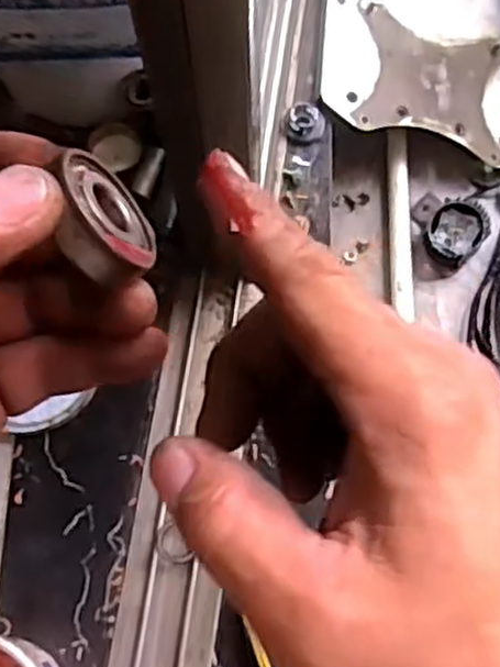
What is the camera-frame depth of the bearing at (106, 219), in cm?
23.0
